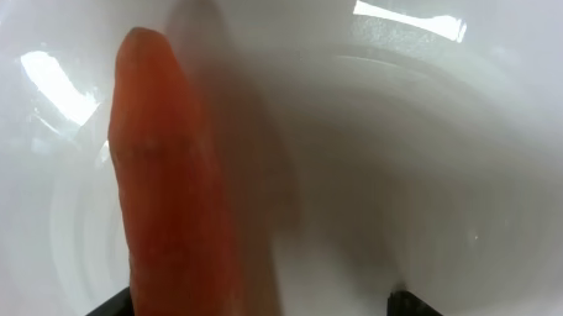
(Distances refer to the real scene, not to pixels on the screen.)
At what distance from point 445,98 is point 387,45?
0.59 inches

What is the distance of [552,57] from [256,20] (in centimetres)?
5.0

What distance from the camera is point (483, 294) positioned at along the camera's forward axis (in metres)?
0.094

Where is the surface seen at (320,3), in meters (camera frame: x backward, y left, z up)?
(-0.064, -0.006, 0.025)

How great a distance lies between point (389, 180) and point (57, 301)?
8.3 cm

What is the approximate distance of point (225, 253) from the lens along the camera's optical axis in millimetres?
77

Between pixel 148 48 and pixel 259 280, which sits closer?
pixel 148 48

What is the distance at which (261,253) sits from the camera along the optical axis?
85 mm

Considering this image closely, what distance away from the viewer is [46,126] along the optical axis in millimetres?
75

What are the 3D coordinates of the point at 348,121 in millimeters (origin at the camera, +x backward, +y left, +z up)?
(-73, -12, 6)

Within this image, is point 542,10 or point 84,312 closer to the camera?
point 542,10

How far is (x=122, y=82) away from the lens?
0.214 ft

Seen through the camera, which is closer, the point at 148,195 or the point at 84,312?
the point at 148,195

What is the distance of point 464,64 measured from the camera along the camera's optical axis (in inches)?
2.76

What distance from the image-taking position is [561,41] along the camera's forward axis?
0.223ft

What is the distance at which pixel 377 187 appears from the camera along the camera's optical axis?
0.259 ft

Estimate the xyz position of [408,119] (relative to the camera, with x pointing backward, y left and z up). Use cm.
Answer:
(-7.4, -2.3, 0.7)

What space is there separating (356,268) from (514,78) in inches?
1.88

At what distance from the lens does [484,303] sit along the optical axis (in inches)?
3.77
